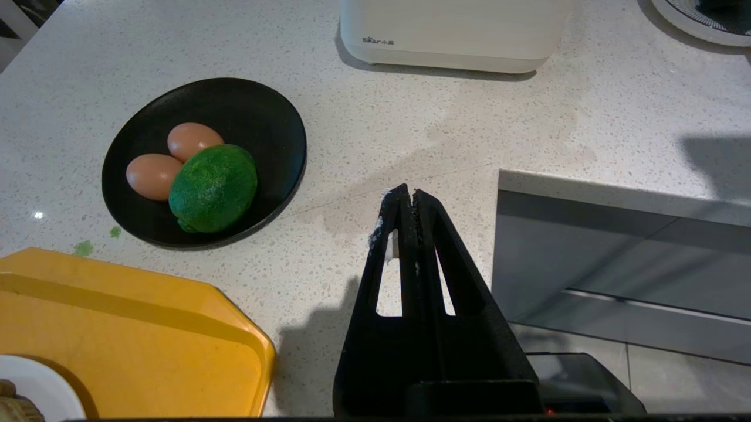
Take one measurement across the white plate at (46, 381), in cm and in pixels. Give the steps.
Actual size ~ 2.8 cm
Opposite edges: (30, 399), (56, 372)
Apparent size = sqrt((56 - 30)**2 + (399 - 372)**2) = 37 px
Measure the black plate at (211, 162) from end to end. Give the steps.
Actual size ~ 20.7 cm
Opposite edges: (101, 175), (306, 151)
Apparent size = sqrt((306 - 101)**2 + (175 - 151)**2) = 206 px
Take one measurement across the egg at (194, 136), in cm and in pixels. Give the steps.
Actual size ~ 4.4 cm
Opposite edges: (169, 149), (211, 129)
Apparent size = sqrt((211 - 169)**2 + (149 - 129)**2) = 47 px
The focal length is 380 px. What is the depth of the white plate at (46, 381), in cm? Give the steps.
Depth = focal length * actual size / apparent size = 380 * 2.8 / 37 = 28.8 cm
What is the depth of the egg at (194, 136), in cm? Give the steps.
Depth = focal length * actual size / apparent size = 380 * 4.4 / 47 = 35.6 cm
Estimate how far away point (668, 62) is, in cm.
45.5
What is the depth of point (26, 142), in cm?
42.2
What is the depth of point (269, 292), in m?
0.34
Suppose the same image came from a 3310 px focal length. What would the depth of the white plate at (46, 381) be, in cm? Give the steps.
Depth = focal length * actual size / apparent size = 3310 * 2.8 / 37 = 250.5 cm
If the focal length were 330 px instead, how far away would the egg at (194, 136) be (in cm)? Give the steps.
Depth = focal length * actual size / apparent size = 330 * 4.4 / 47 = 30.9 cm
